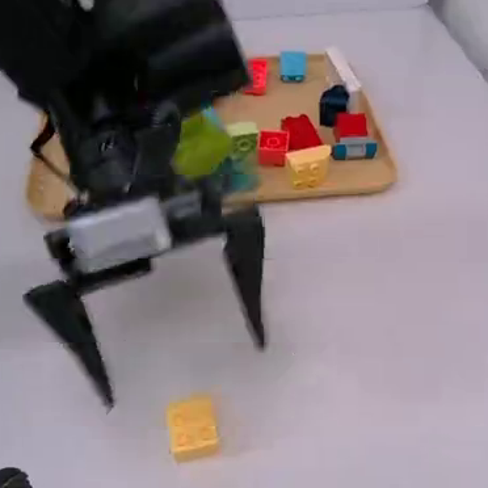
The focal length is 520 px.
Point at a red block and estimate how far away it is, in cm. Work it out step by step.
Location: (272, 142)
Edge pixels: (273, 131), (273, 164)
Size in the image = 164 - 131 = 33 px
Physical size ~ 3.6 cm
Distance from the camera = focal length * physical size / size in the image = 520 * 3.6 / 33 = 56.7 cm
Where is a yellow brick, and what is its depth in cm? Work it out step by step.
Location: (190, 419)
Edge pixels: (187, 400), (197, 457)
Size in the image = sqrt((197 - 187)**2 + (457 - 400)**2) = 58 px
Physical size ~ 4.0 cm
Distance from the camera = focal length * physical size / size in the image = 520 * 4.0 / 58 = 35.9 cm
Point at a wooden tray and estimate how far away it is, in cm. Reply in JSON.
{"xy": [287, 100], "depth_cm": 62.7}
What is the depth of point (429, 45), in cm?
72.4
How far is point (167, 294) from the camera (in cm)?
44.7
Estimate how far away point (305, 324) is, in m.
0.432
